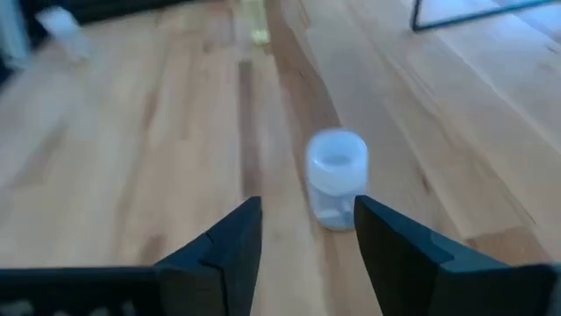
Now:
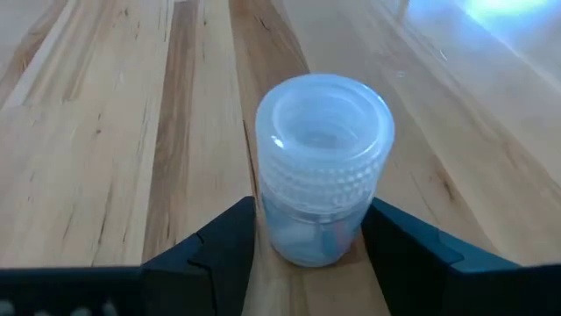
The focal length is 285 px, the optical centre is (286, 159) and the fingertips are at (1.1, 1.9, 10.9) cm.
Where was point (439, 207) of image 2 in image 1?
[418, 197]
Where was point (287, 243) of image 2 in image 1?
[323, 216]
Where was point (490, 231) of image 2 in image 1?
[453, 214]
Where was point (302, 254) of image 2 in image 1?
[332, 222]
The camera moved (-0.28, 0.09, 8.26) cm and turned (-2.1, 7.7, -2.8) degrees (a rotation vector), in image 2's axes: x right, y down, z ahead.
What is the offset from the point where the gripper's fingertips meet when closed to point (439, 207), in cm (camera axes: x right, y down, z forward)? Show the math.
Same point in image 1: (418, 197)
Lens distortion: small
Without the rotation = (418, 197) rotated by (2.1, -7.7, 2.8) degrees = (372, 190)
Parallax in x = 372 - 439 = -67 px
Pixels from centre = 372 - 286 = 86 px
Depth = (focal length * move right - pixels from centre * move ahead) / parallax = (285 * (-0.28) - 86 * 8.26) / (-67) = (-79.8 - 710.36) / (-67) = -790.16 / (-67) = 11.8 cm
Right of the camera = (x - centre x) * depth / focal length = (439 - 286) * 11.8 / 285 = 6.3 cm
Down from the camera = (y - centre y) * depth / focal length = (207 - 159) * 11.8 / 285 = 2.0 cm
From the fingertips = (right, down, depth) - fingertips = (6.3, 2.0, 11.8) - (1.1, 1.9, 10.9) = (5.2, 0.1, 0.9) cm
Between the fingers? no
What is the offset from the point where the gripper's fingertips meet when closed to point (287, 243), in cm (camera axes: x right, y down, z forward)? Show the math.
Same point in image 1: (323, 216)
Lens distortion: small
Without the rotation = (323, 216) rotated by (2.1, -7.7, 2.8) degrees = (282, 206)
Parallax in y = 206 - 243 = -37 px
Pixels from centre = 206 - 159 = 47 px
Depth = (focal length * move down - pixels from centre * move ahead) / parallax = (285 * 0.09 - 47 * 8.26) / (-37) = (25.65 - 388.22) / (-37) = -362.57 / (-37) = 9.8 cm
Right of the camera = (x - centre x) * depth / focal length = (287 - 286) * 9.8 / 285 = 0.0 cm
Down from the camera = (y - centre y) * depth / focal length = (243 - 159) * 9.8 / 285 = 2.9 cm
From the fingertips = (right, down, depth) - fingertips = (0.0, 2.9, 9.8) - (1.1, 1.9, 10.9) = (-1.1, 1.0, -1.1) cm
Between the fingers? yes
